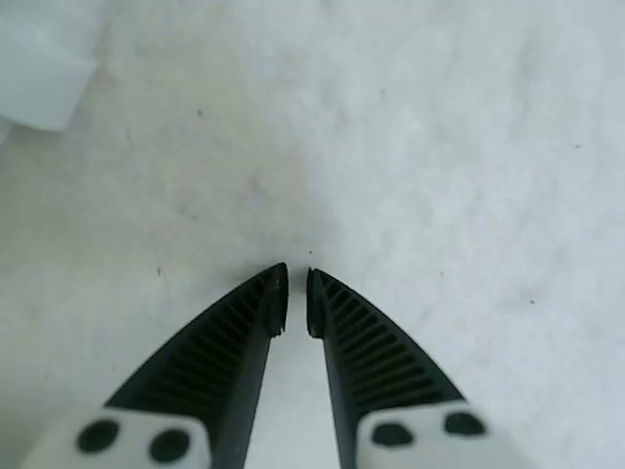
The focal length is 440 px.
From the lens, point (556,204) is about 14 centimetres away.
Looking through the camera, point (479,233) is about 14 centimetres away.
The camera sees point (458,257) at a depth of 14 centimetres.
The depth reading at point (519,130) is 13 centimetres.
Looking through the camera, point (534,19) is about 12 centimetres away.
